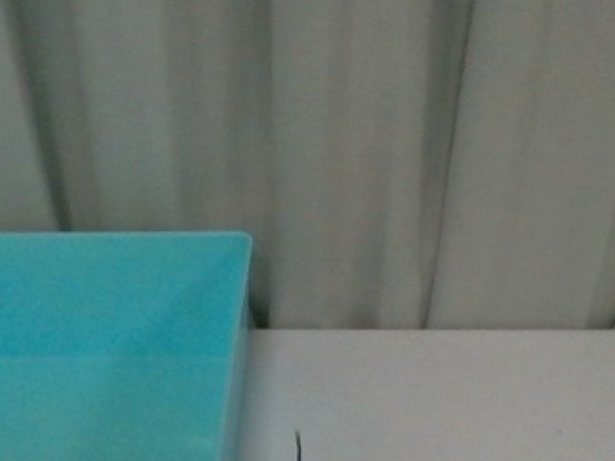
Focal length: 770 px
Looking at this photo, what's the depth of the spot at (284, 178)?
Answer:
Maybe 50 cm.
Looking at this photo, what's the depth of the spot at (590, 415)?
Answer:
Maybe 52 cm.
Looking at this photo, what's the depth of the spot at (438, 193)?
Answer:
Maybe 52 cm.
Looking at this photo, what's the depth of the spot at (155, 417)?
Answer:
Maybe 50 cm.
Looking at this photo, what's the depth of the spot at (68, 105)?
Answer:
Maybe 50 cm.
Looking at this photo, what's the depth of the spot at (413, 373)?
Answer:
Maybe 56 cm.
